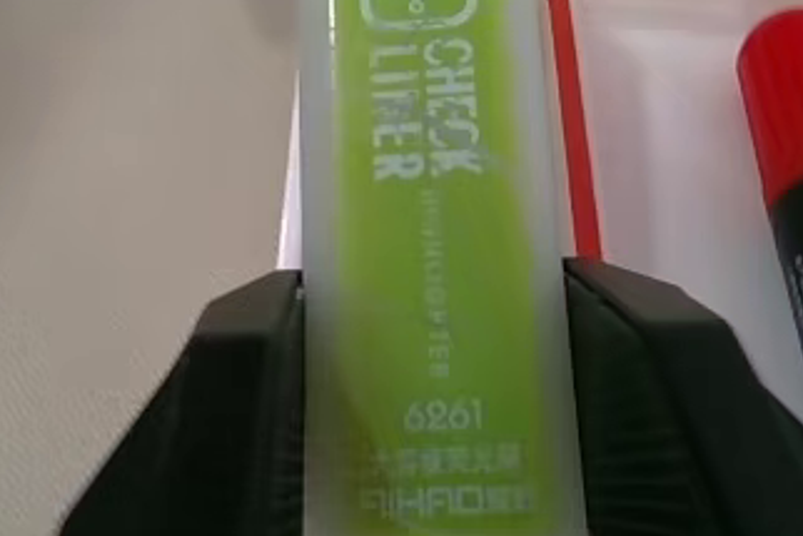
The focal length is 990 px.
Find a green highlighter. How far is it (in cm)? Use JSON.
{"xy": [427, 105], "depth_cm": 9.7}
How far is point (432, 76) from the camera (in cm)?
9.8
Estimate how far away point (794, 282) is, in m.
0.125
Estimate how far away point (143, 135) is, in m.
0.152
